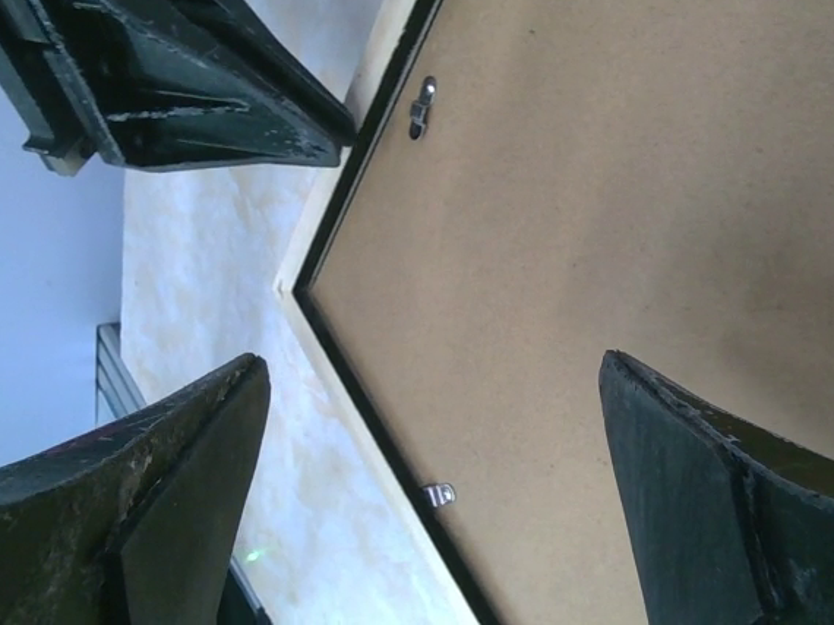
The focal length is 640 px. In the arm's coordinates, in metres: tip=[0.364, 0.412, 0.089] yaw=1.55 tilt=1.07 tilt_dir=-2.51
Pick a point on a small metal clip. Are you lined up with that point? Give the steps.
Small metal clip: pixel (422, 104)
Spot straight below the gripper: (581, 334)
Offset right in the picture ≈ -0.072 m
Offset up in the picture ≈ 0.075 m
Picture right, in the arm's axes = (cos(yaw), sin(yaw)) = (cos(1.55), sin(1.55)) = (0.021, 1.000)
Picture up, in the arm's axes = (-sin(yaw), cos(yaw)) = (-1.000, 0.021)
Move = offset right × picture right + offset up × picture up = -0.072 × (0.021, 1.000) + 0.075 × (-1.000, 0.021) = (-0.077, -0.070) m
Target = tip + move = (0.364, 0.412) + (-0.077, -0.070) = (0.287, 0.342) m
Length of the move = √((-0.077)² + (-0.070)²) = 0.104 m
Lined up (within 0.02 m)? 0.104 ≥ 0.02, so no
